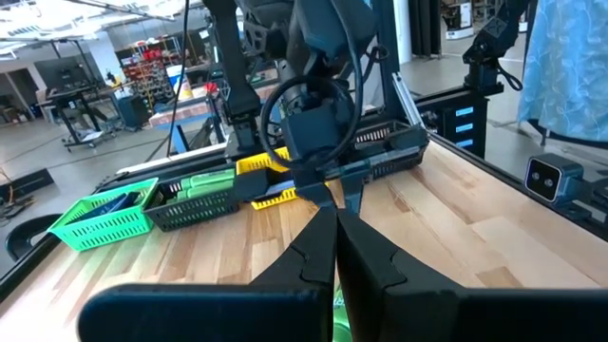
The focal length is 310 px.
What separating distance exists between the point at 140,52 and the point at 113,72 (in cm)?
49.9

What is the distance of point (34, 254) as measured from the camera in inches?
20.11

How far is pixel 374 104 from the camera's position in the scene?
804 millimetres

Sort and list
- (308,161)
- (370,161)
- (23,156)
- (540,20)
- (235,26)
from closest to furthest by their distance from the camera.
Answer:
(308,161), (370,161), (235,26), (540,20), (23,156)

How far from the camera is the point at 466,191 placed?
16.87 inches

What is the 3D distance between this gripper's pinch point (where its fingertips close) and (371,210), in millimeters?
341

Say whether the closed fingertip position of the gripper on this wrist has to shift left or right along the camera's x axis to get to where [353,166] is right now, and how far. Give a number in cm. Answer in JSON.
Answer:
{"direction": "right", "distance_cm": 3.4}

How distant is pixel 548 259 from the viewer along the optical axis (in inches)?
11.73

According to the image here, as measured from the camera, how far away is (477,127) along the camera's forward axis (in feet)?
2.558

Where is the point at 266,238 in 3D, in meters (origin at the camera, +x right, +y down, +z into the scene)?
(-0.056, 0.092, 0.433)

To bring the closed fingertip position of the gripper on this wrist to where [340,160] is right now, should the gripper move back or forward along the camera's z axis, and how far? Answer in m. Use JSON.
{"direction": "forward", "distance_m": 0.174}

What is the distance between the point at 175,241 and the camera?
1.567ft

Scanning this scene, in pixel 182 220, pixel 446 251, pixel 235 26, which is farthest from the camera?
pixel 235 26

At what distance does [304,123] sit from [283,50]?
0.112 metres

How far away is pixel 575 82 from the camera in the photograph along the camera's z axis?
1.854 metres

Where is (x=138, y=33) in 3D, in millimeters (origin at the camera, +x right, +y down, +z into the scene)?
(-2382, -1987, 4327)

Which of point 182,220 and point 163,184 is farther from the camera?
point 163,184

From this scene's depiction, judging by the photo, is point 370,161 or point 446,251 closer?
point 370,161

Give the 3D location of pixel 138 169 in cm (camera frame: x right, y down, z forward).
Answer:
(-43.6, -1.1, 79.4)

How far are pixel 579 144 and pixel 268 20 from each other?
97.04 inches

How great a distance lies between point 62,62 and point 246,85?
492.9 cm

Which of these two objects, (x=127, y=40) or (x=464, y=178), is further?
(x=127, y=40)

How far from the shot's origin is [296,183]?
0.941ft

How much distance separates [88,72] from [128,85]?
51.1cm

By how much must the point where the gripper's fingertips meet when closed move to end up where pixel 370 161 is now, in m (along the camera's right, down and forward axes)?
(0.050, -0.030, 0.178)

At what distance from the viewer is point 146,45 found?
4393 millimetres

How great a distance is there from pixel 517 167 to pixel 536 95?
22.85 inches
